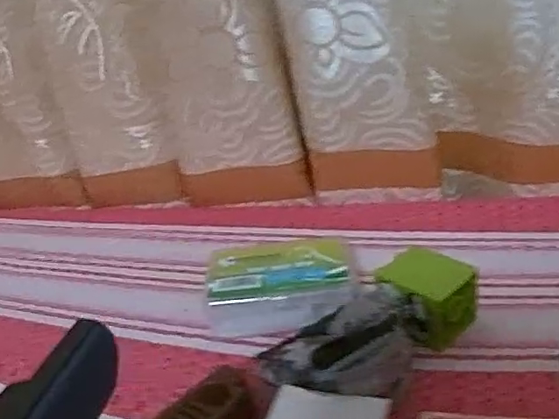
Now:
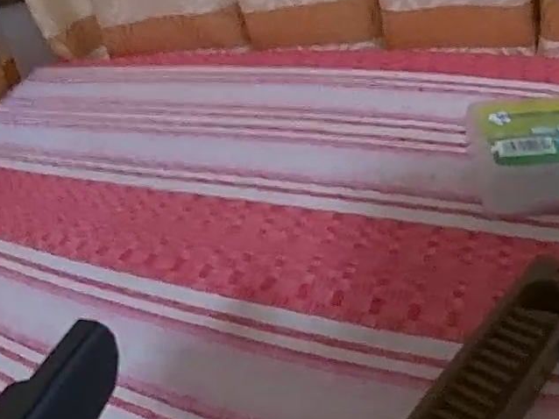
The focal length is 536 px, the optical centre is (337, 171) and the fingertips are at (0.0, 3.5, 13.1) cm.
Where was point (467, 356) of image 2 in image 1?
out of view
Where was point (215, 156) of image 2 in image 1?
[39, 292]
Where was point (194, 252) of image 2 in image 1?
[9, 359]
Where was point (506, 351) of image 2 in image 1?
out of view
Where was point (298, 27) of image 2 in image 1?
[122, 189]
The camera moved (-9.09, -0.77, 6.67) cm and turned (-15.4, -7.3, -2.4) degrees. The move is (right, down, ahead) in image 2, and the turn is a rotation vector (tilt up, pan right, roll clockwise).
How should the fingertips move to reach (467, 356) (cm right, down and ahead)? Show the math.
Same point in image 1: out of view, so can't triangulate
Depth ≈ 14.6 cm
Right of the camera ≈ 3.8 cm
Down from the camera ≈ 5.4 cm
Offset = (right, down, depth) - fingertips = (3.8, 5.4, 14.6) - (0.0, 3.5, 13.1) = (3.8, 1.9, 1.5) cm
Is that point where the fingertips would close? no
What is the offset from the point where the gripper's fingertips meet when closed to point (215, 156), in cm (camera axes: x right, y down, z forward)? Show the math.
Same point in image 1: (39, 292)
Lens distortion: too large to triangulate
Depth ≈ 26.9 cm
Right of the camera = (x - centre x) · depth / focal length = (215 - 337) · 26.9 / 536 = -6.1 cm
Down from the camera = (y - centre y) · depth / focal length = (156 - 171) · 26.9 / 536 = -0.8 cm
Offset = (right, down, depth) - fingertips = (-6.1, -0.8, 26.9) - (0.0, 3.5, 13.1) = (-6.1, -4.3, 13.8) cm
Is that point where the fingertips would close? no
